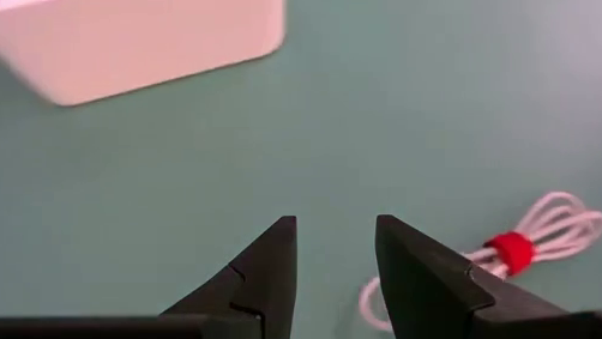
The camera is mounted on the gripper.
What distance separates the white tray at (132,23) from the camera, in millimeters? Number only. 229
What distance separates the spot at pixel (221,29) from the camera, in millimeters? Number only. 252
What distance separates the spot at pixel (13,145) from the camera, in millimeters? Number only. 256
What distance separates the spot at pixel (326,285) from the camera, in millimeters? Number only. 197
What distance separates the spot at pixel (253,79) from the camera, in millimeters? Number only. 276
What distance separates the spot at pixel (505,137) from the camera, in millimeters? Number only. 238
